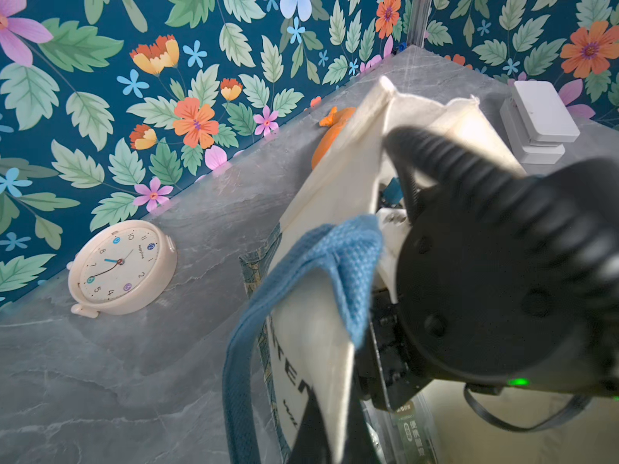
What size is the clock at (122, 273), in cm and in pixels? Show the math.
True size ≈ 12.6 cm
Endpoints: (117, 224), (127, 313)
Apparent size = sqrt((127 - 117)^2 + (313 - 224)^2) = 90 px
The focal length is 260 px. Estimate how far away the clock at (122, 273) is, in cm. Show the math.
Depth = focal length * true size / apparent size = 260 * 12.6 / 90 = 36.4 cm
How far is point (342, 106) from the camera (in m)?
0.566
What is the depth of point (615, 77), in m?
0.477
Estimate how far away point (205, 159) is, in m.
0.476
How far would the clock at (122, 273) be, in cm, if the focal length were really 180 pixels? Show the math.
Depth = focal length * true size / apparent size = 180 * 12.6 / 90 = 25.2 cm
